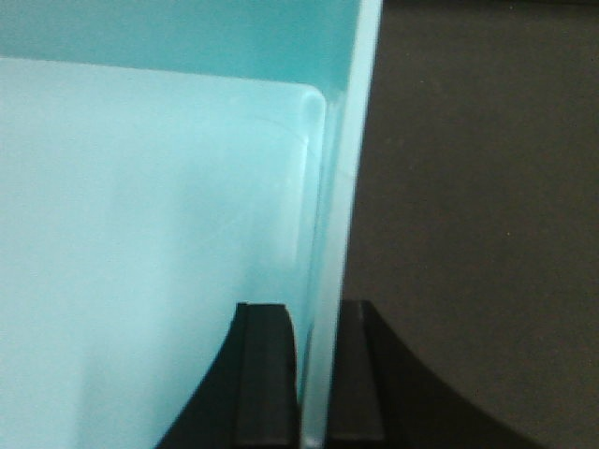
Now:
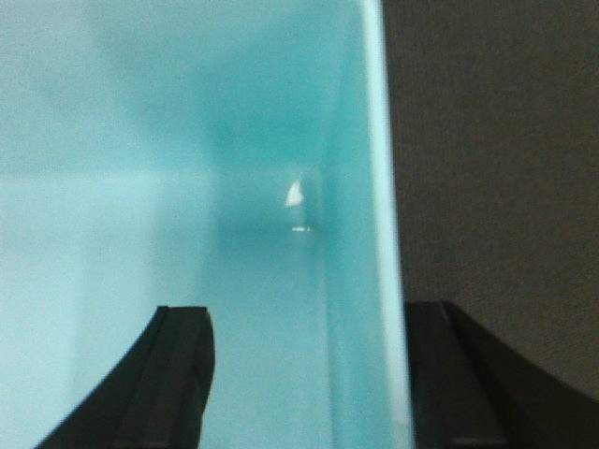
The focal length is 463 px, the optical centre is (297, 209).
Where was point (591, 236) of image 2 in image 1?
[474, 337]
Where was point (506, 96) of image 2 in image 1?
[437, 264]
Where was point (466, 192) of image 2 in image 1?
[412, 309]
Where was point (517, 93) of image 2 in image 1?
[442, 263]
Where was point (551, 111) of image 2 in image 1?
[459, 274]
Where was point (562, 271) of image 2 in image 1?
[457, 353]
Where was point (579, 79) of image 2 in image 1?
[475, 259]
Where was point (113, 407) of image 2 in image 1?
on the gripper
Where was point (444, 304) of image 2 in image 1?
on the gripper
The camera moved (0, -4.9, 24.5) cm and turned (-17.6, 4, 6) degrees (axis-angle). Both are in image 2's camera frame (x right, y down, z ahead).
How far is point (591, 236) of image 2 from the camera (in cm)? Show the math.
Same point in image 1: (474, 337)
Lens distortion: small
Without the rotation = (474, 337) rotated by (17.6, -4, -6) degrees = (438, 174)
Shift in x = 438 - 591 = -153 px
Pixels from centre = 438 - 297 = 141 px
Depth = (focal length * move right - pixels from centre * move ahead) / shift = (463 * 0 - 141 * 24.5) / (-153) = (0 - 3454.5) / (-153) = -3454.5 / (-153) = 22.6 cm
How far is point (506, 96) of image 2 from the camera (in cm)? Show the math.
Same point in image 1: (437, 264)
Lens distortion: small
Without the rotation = (437, 264) rotated by (17.6, -4, -6) degrees = (402, 108)
Shift in x = 402 - 506 = -104 px
Pixels from centre = 402 - 297 = 105 px
Depth = (focal length * move right - pixels from centre * move ahead) / shift = (463 * 0 - 105 * 24.5) / (-104) = (0 - 2572.5) / (-104) = -2572.5 / (-104) = 24.7 cm
